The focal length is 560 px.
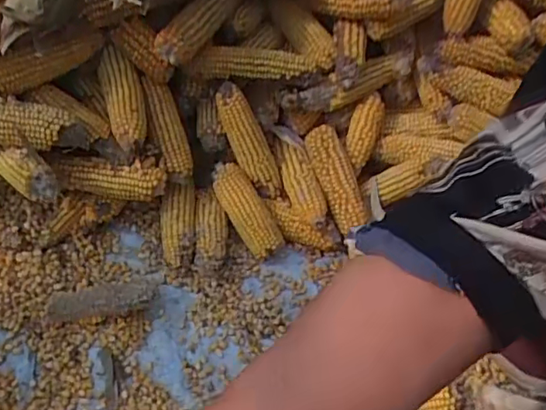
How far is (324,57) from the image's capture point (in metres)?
0.808

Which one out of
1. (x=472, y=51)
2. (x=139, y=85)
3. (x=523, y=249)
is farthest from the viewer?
(x=472, y=51)

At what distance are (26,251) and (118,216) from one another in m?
0.135

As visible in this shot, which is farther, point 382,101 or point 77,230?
point 382,101

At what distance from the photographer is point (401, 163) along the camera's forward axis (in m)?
0.834

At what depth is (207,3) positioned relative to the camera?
69.3 centimetres

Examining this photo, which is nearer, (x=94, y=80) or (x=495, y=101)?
(x=94, y=80)

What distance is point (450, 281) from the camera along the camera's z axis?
0.910 ft

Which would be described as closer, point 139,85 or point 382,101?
point 139,85

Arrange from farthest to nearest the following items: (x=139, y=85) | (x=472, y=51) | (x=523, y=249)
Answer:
(x=472, y=51)
(x=139, y=85)
(x=523, y=249)

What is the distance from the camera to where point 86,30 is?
2.090 feet

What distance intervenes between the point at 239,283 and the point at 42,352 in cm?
26.6

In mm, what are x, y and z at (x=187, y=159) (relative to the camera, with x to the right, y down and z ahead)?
(-115, -61, 750)

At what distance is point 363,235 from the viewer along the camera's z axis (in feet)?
1.023

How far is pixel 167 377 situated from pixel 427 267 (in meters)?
0.491

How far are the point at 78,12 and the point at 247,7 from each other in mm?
227

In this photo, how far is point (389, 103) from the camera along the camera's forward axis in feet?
2.925

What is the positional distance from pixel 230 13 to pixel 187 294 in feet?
1.229

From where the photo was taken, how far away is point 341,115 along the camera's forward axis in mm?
850

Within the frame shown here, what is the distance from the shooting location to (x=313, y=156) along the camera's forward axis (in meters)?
0.817

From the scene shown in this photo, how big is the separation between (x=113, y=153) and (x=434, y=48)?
46.8 cm

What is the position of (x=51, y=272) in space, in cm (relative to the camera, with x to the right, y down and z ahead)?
(-29.1, 8.8, 72.4)

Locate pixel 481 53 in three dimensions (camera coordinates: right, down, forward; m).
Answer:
(0.287, -0.208, 0.798)
